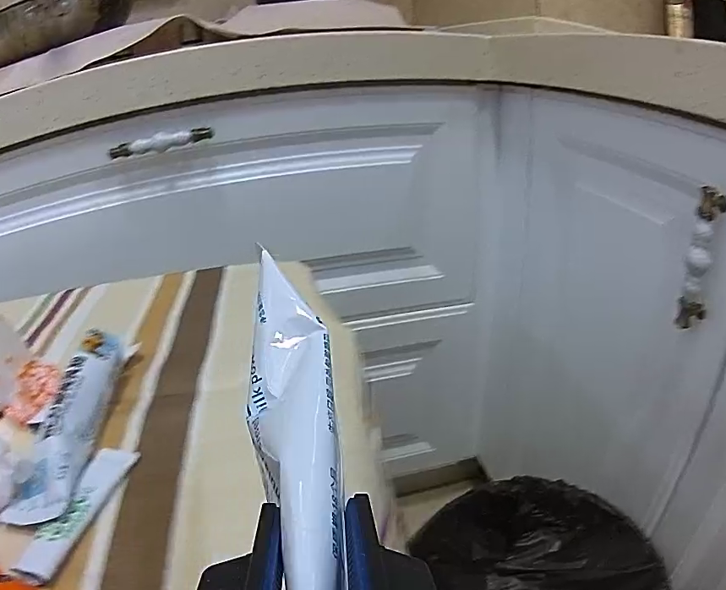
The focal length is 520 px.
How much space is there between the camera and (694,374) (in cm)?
38.4

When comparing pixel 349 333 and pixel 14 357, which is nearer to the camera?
pixel 14 357

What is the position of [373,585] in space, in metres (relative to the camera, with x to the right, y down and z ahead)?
(0.003, 0.050, 0.080)

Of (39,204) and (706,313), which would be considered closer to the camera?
(706,313)

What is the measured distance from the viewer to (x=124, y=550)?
7.03 inches

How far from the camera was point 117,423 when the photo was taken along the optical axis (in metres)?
0.26

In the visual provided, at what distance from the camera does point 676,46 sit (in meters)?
0.31

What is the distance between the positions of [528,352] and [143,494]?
0.57 meters

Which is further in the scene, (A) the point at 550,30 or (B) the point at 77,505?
(A) the point at 550,30

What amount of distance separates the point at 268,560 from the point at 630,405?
0.49 metres

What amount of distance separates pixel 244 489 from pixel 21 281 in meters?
0.51

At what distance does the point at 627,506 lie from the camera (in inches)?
18.75

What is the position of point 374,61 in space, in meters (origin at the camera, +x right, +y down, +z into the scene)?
(0.018, -0.269, 0.554)

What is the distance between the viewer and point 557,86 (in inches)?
19.06

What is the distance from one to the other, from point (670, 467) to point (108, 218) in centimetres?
65.5

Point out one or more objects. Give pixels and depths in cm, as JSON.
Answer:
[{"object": "black-lined bin", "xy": [552, 567], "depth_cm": 45.9}, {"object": "glossy white pouch", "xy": [298, 406], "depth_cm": 13.1}]

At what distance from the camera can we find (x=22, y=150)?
0.48 m

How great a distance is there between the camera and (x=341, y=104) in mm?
579
